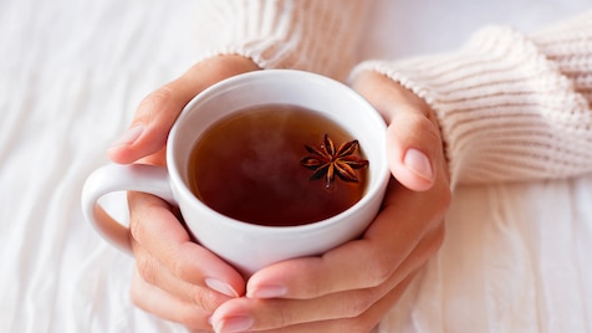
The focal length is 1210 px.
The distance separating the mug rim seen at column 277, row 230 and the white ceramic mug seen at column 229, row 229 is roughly 20 millimeters.
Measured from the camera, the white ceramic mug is 480 millimeters away.
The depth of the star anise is 518 millimeters.
